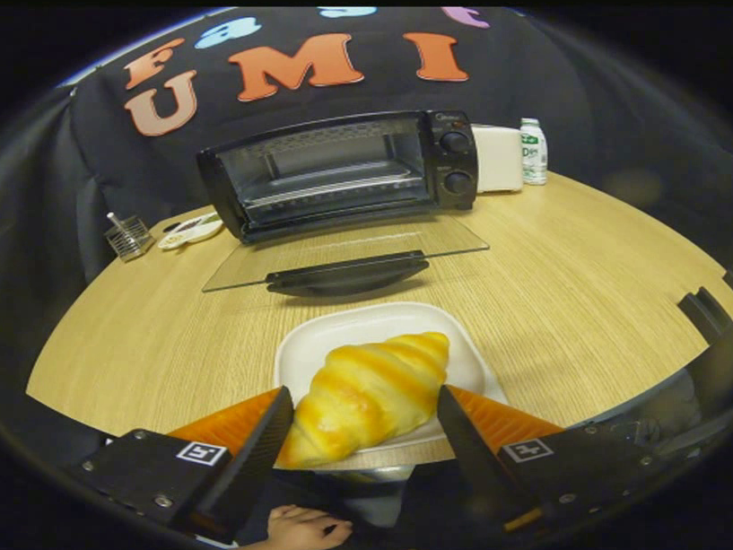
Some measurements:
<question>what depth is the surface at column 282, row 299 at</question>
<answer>29.7 centimeters.</answer>
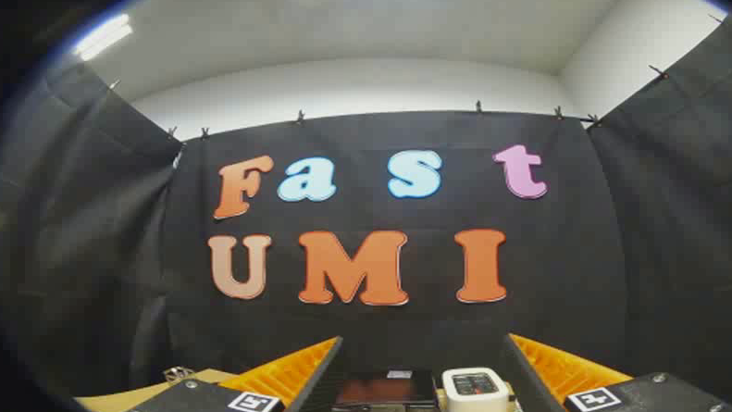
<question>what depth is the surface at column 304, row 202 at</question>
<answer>112.0 centimeters.</answer>
